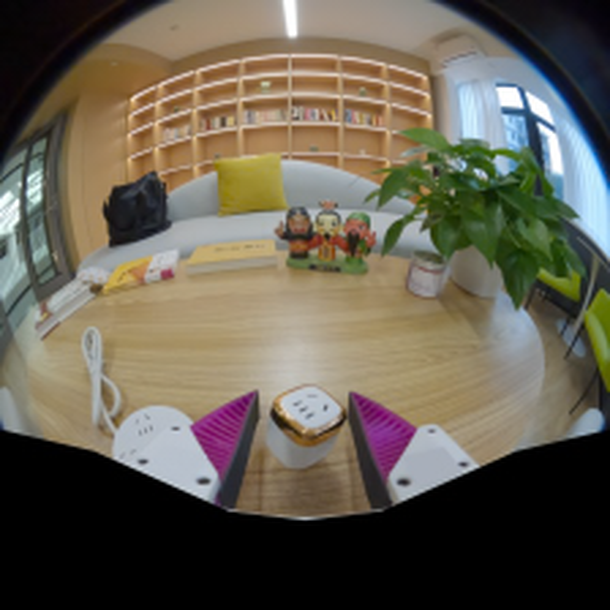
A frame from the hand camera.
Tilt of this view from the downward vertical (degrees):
57
